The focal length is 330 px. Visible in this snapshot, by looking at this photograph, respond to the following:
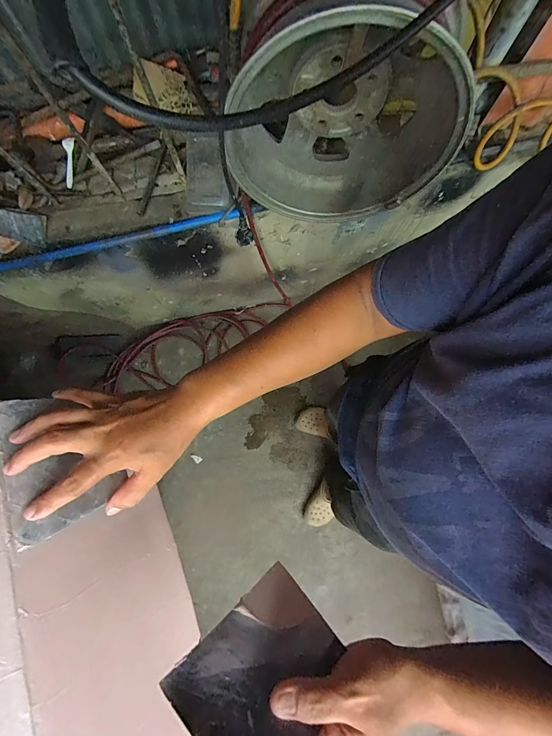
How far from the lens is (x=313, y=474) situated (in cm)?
144.2

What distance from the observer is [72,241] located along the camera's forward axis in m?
0.786

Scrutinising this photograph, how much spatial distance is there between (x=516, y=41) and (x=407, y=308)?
0.776 meters

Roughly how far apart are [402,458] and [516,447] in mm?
128

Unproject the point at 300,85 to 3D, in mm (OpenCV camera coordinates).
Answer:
(42, -485, 551)

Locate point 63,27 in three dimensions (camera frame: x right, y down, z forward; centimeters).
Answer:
(-42.3, -68.0, 64.2)

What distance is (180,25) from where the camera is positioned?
669 mm

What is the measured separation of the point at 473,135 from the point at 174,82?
2.423 ft

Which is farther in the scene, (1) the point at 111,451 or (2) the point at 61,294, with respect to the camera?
(2) the point at 61,294

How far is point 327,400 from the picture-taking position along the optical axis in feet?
4.817

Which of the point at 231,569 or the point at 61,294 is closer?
the point at 61,294

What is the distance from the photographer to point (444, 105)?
1.624 ft

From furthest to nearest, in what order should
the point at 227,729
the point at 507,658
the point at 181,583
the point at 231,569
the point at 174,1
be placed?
the point at 231,569, the point at 174,1, the point at 181,583, the point at 507,658, the point at 227,729

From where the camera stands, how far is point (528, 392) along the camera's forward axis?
0.717 ft

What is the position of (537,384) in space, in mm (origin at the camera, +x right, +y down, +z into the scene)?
(170, 10, 212)

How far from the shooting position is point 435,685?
263mm

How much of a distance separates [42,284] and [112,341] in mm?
543

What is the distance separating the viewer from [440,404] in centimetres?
30.0

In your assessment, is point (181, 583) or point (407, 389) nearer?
point (407, 389)

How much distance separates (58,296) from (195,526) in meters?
1.066

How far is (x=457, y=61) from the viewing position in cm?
40.5

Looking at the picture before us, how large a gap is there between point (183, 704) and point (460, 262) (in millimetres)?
375

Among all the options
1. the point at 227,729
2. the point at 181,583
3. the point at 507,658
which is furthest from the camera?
the point at 181,583
